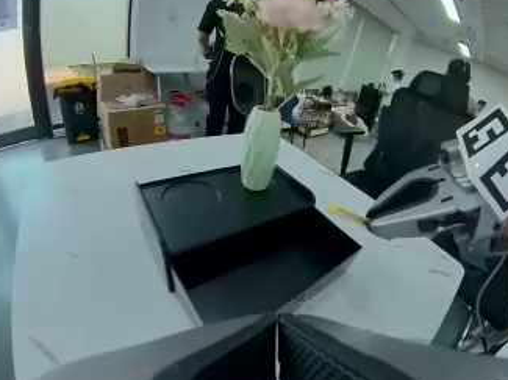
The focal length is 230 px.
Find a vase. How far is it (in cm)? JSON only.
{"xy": [263, 133], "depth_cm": 32.4}
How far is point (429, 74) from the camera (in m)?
1.107
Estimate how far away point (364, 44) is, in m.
4.091
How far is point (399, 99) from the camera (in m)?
1.264
